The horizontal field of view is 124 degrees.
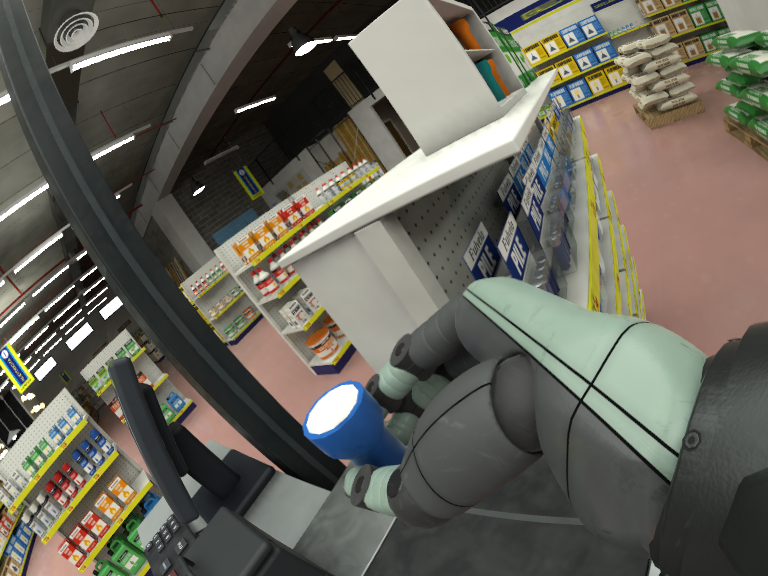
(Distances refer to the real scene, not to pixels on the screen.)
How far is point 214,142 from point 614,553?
1491.0 cm

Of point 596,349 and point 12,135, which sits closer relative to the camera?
point 596,349

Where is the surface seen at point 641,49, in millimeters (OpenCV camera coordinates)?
(3380, -3131, 3016)

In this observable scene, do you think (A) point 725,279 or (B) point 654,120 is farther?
(B) point 654,120

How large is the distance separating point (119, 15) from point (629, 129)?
7.40m

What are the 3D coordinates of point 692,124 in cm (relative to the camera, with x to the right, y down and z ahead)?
(338.3, -179.3, 253.4)

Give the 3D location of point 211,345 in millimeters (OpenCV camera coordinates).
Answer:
(-349, 116, 652)

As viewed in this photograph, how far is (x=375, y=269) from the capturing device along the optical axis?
0.43 meters

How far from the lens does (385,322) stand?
1.577ft

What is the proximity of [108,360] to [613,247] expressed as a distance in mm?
5335

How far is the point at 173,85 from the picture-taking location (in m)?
6.20

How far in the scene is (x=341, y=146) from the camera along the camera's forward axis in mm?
11285

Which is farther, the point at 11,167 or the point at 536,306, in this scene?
the point at 11,167

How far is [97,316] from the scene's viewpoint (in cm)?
1747.3

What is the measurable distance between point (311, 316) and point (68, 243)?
390.84 inches

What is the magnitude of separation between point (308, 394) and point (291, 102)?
44.799 ft

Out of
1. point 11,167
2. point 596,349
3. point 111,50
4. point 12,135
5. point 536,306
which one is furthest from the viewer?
point 11,167

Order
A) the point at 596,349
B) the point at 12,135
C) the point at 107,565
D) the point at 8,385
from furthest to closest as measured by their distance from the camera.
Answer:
the point at 8,385 → the point at 12,135 → the point at 107,565 → the point at 596,349

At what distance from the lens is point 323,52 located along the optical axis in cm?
1042.2

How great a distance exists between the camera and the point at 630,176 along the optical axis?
8.492ft

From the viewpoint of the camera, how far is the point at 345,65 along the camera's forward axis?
11.00 meters

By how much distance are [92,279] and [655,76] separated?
72.098 feet

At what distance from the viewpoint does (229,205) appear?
12.48 metres
